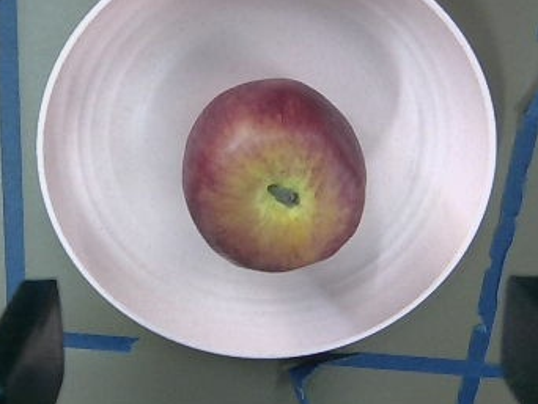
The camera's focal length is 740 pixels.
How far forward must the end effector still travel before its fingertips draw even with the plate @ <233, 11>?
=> 6.7in.
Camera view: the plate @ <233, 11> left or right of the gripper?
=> Left.
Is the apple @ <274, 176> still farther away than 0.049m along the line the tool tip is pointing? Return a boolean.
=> True
